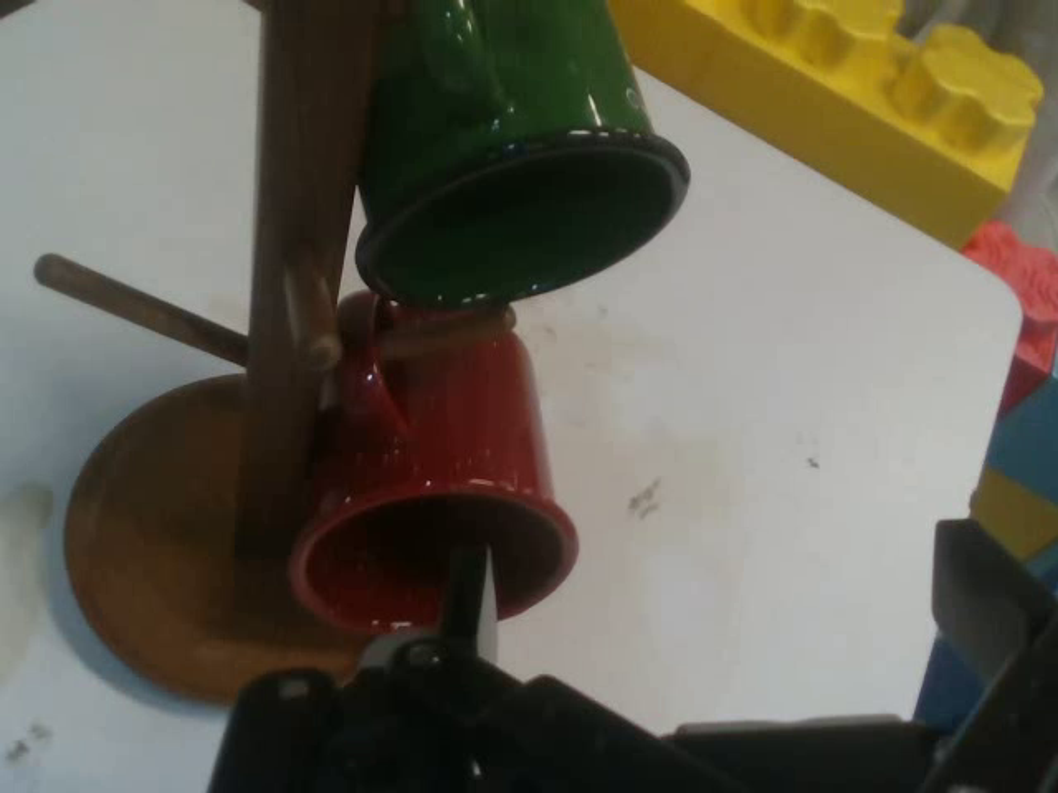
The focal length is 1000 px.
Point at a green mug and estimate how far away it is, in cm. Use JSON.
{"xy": [486, 199], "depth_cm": 30.1}
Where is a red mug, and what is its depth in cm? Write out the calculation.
Pixel: (432, 470)
Endpoints: (320, 453), (552, 499)
Apparent span = √((552 − 320)² + (499 − 453)²) = 237 px
Physical span ≈ 8.0 cm
Depth = focal length × physical span ÷ apparent span = 1000 × 8.0 ÷ 237 = 33.8 cm
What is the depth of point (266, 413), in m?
0.32
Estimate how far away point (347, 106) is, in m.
0.23
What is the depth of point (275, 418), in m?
0.32
